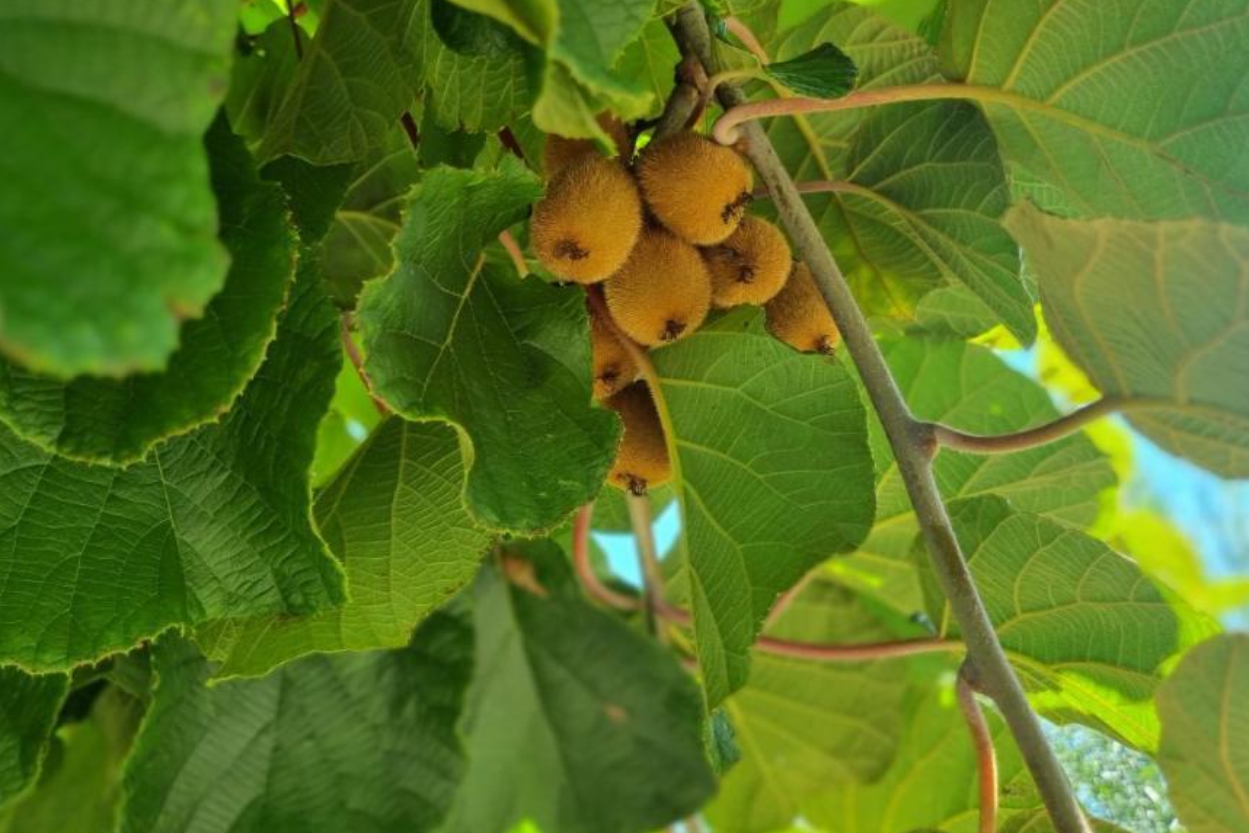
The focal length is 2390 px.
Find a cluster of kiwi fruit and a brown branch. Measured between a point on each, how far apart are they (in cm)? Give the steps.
Cluster of kiwi fruit: at (664, 267), depth ≈ 96.4 cm
Brown branch: at (1025, 434), depth ≈ 95.9 cm
Gap across the image ≈ 15.9 cm
Depth gap = 96.4 - 95.9 = 0.5 cm
Total distance = √(gap across the image² + depth gap²) = √(15.9² + 0.5²) = 15.9 cm
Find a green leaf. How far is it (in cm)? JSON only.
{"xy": [90, 520], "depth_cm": 89.2}
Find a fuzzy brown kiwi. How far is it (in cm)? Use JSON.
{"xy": [588, 220], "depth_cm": 93.6}
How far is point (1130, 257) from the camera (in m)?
0.859
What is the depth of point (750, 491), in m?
0.989
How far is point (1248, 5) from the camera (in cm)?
95.4
